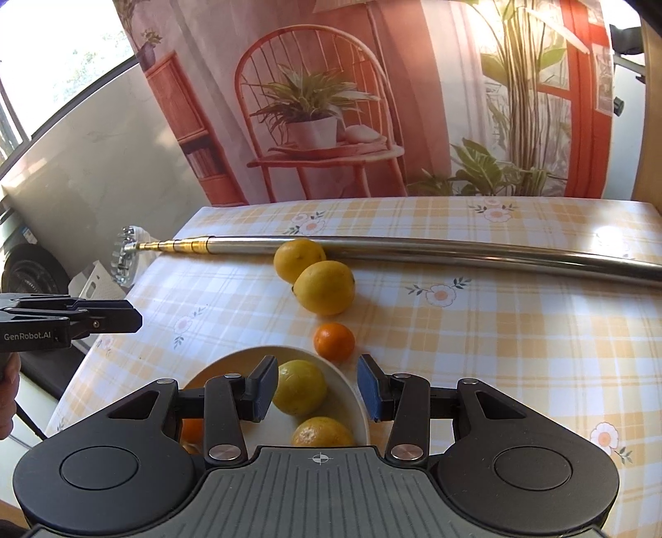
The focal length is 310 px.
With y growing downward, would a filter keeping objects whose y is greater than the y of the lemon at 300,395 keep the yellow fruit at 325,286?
No.
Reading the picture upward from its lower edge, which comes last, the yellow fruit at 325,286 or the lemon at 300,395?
The yellow fruit.
